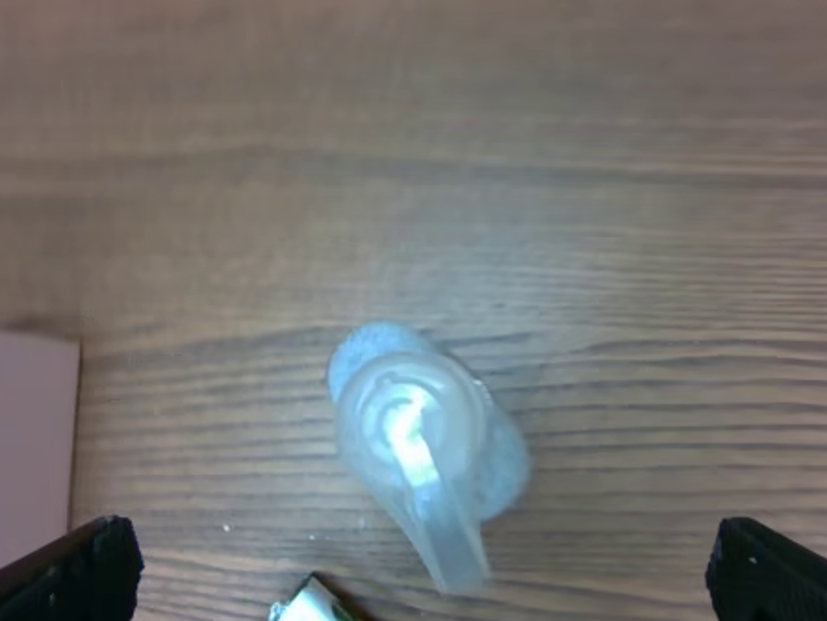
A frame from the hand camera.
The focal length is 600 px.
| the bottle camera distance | 18 cm |
